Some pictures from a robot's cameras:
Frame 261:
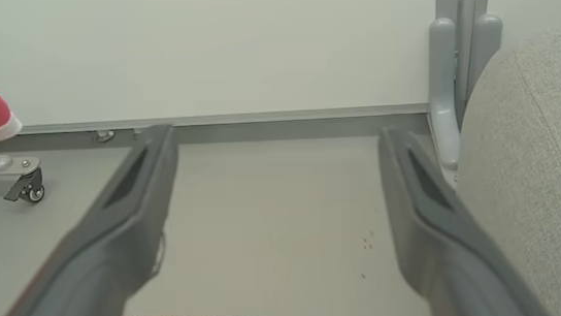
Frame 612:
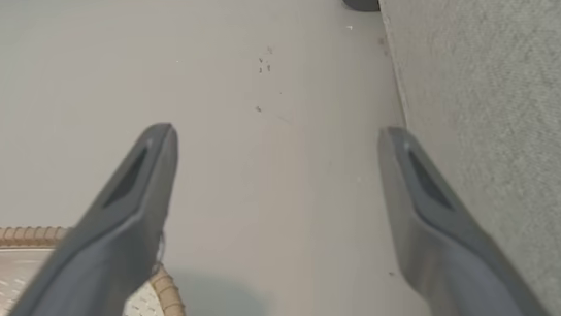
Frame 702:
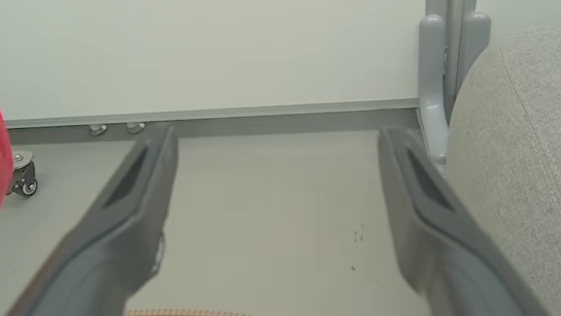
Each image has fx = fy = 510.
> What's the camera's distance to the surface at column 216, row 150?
979 mm
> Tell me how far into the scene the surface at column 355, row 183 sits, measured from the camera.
864 mm
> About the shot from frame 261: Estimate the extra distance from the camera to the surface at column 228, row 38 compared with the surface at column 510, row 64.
334 mm
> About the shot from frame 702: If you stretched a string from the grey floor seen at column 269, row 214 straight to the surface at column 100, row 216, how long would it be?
755 mm
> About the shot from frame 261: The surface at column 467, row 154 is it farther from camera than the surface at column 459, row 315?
Yep
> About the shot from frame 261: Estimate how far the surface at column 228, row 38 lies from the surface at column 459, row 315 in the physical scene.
809 mm
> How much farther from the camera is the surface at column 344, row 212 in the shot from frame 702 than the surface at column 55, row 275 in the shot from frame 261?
743 mm
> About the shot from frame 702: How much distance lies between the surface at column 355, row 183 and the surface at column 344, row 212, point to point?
68 mm
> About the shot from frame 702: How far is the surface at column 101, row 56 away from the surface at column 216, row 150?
278 mm
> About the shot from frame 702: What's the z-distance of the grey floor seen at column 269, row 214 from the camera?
835 mm
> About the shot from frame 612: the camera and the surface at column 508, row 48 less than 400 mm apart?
Yep
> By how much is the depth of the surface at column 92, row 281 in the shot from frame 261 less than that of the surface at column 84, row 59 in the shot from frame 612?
493 mm
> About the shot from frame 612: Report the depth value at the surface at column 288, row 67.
513 mm
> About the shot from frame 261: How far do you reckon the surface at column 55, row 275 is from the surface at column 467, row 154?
548 mm
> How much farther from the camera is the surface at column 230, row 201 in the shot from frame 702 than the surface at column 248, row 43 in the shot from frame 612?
331 mm
